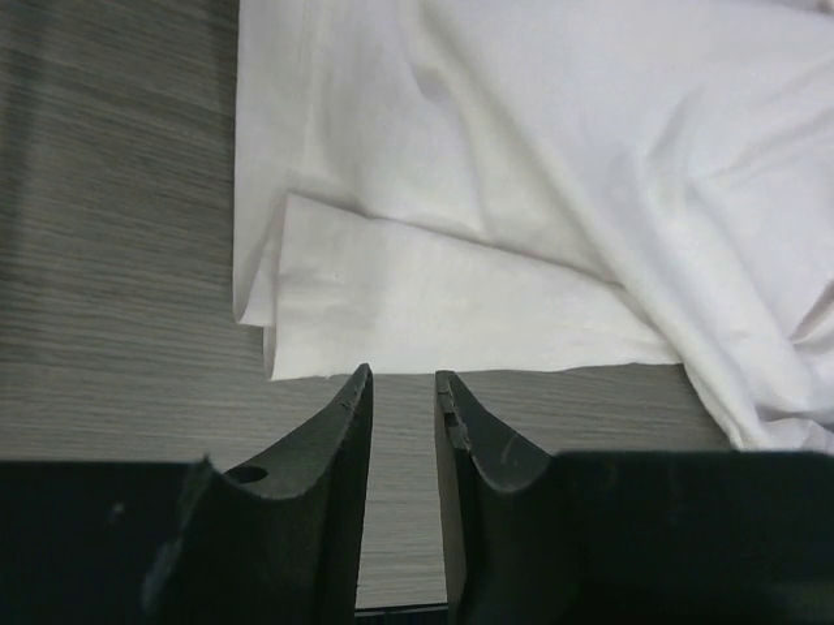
The lateral correction needed for the white cloth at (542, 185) is to the right.
The white cloth lies at roughly 223 mm from the camera.
